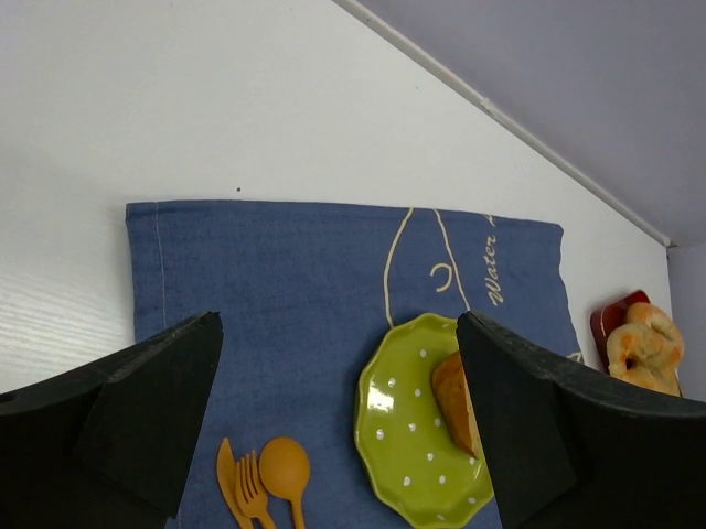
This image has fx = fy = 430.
Determine whether the blue fabric cloth located at x=298, y=278 is within 10 centimeters of the end-effector fingertips.
1. No
2. Yes
1.
Determine whether the bread located at x=449, y=385 is within 53 centimeters of the end-effector fingertips.
1. No
2. Yes
2.
Determine whether the green dotted plate located at x=423, y=476 is within 42 centimeters of the end-effector fingertips.
1. Yes
2. No
1.
